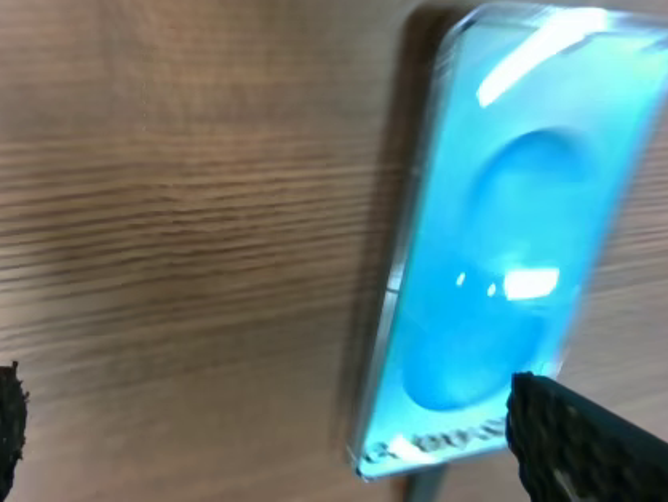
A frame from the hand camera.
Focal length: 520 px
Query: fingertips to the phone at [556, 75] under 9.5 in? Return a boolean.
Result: True
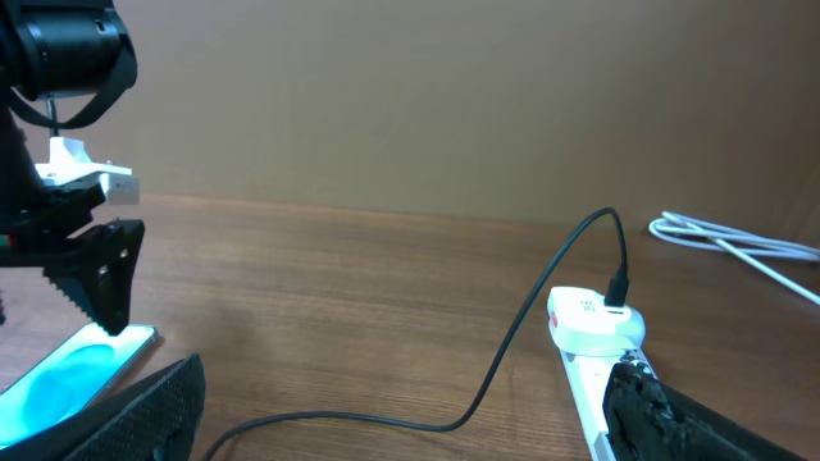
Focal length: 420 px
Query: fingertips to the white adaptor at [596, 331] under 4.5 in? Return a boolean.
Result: False
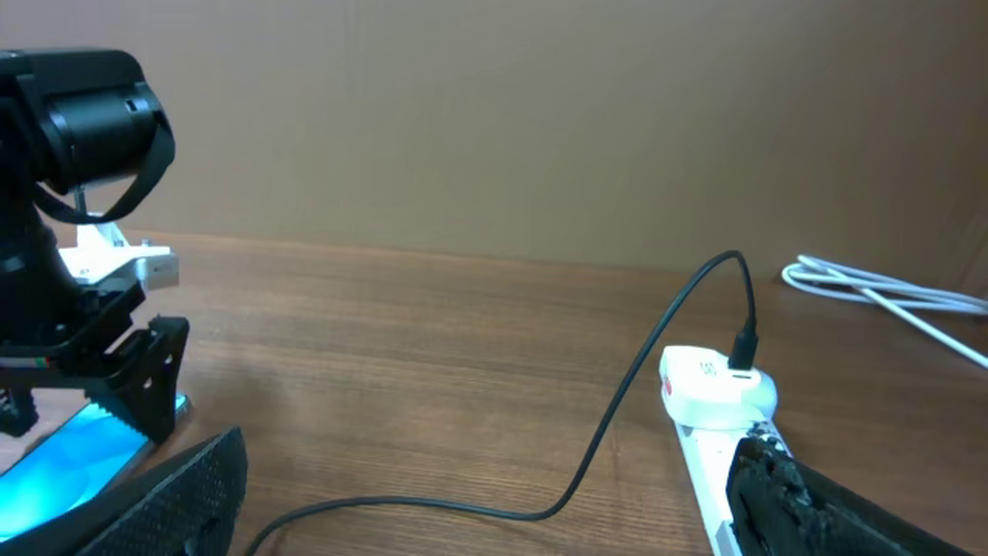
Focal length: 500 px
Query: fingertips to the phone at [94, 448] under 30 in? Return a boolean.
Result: True
